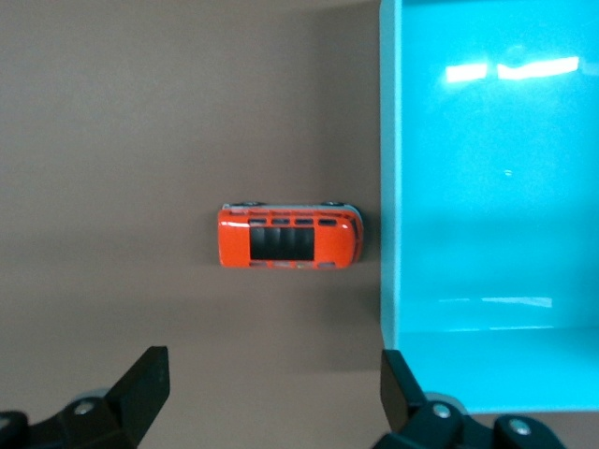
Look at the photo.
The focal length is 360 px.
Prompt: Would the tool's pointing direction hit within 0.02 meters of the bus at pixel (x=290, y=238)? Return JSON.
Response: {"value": false}

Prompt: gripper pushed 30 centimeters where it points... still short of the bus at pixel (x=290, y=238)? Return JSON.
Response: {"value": false}

